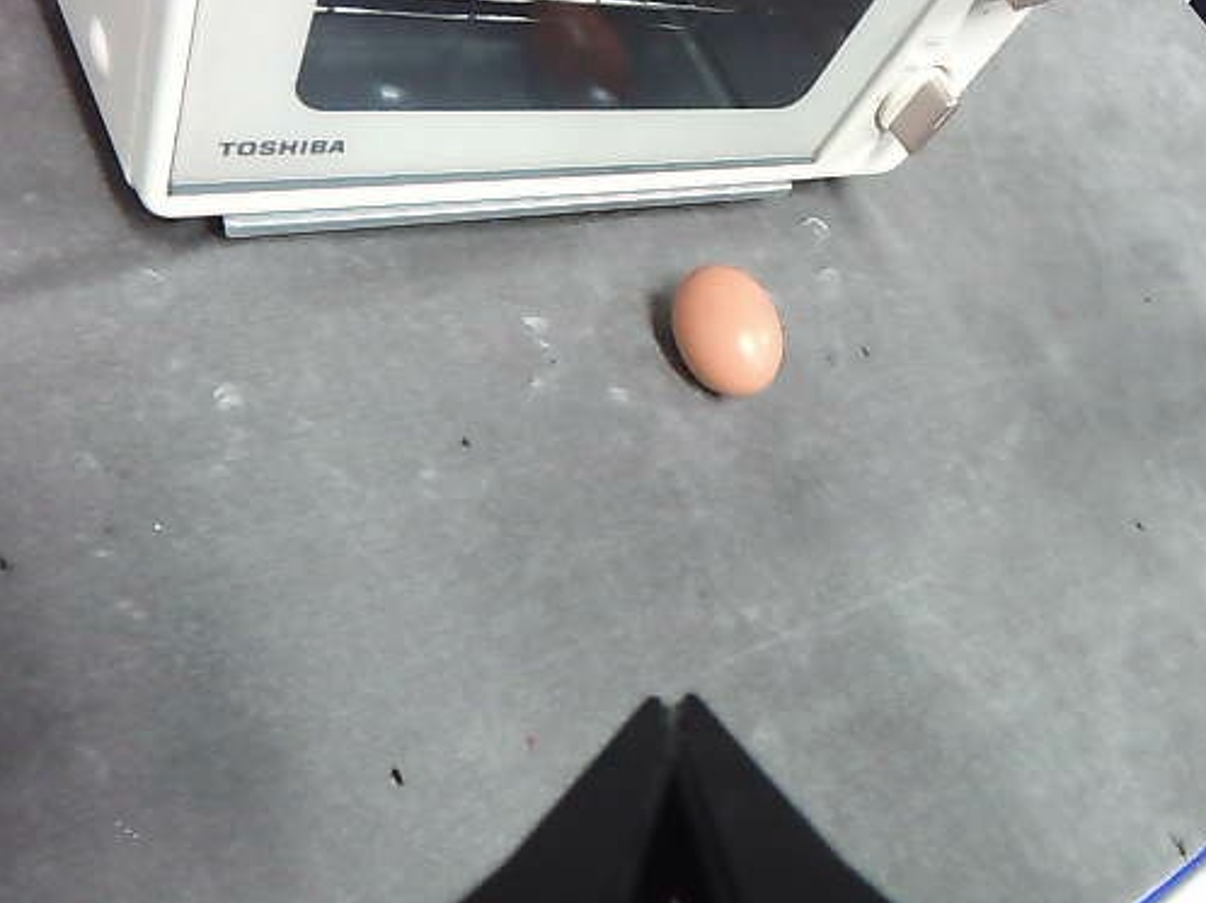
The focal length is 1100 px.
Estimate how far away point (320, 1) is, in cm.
31.3
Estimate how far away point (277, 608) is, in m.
0.33
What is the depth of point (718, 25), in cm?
40.8
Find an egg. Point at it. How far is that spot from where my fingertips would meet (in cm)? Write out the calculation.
Where the fingertips would meet: at (683, 725), depth ≈ 12.3 cm
Egg: at (730, 332), depth ≈ 44.6 cm
Ahead = object depth - fingertip depth = 44.6 - 12.3 = 32.3 cm
Right of the fingertips ≈ 2.2 cm
Down from the fingertips ≈ -8.2 cm
Total distance = √(ahead² + right² + down²) = √(32.3² + 2.2² + (-8.2)²) = 33.4 cm
